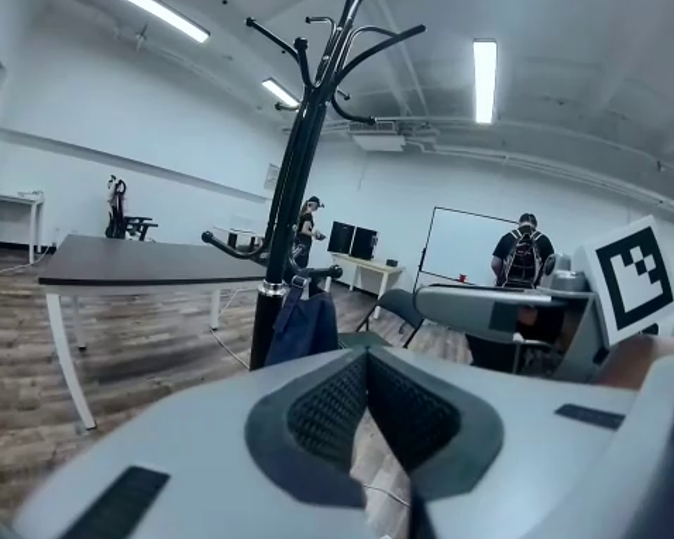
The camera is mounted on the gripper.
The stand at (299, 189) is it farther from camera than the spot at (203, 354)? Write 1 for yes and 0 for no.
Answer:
0
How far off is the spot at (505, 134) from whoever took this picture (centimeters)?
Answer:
about 228.5 centimeters
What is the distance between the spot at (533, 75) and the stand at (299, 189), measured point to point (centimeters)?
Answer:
about 308.4 centimeters
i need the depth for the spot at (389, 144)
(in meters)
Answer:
about 3.172 meters
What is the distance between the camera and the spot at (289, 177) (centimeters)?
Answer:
about 34.3 centimeters
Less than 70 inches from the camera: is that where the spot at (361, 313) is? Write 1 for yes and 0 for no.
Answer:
0
